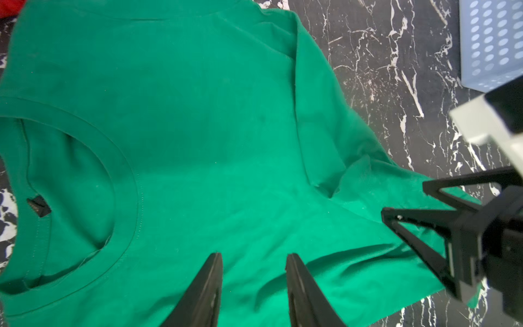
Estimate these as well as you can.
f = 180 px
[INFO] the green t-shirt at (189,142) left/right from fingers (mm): 74 to the left
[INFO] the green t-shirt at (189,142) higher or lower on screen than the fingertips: higher
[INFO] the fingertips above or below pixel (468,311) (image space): above
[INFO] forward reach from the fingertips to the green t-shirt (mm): 128
